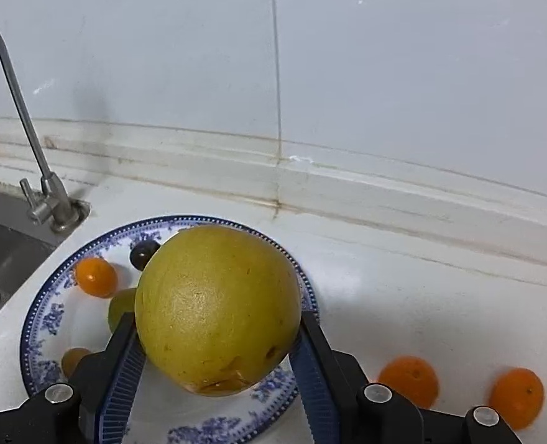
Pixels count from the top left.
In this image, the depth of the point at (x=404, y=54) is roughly 26.0cm.
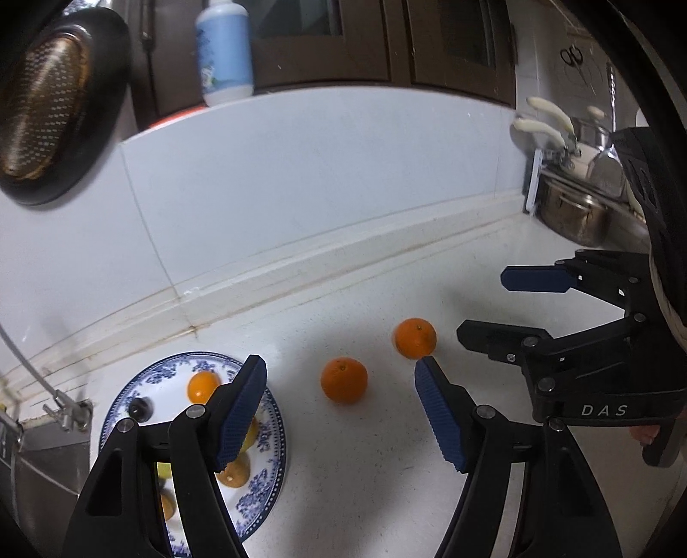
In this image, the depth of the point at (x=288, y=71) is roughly 25.2cm.
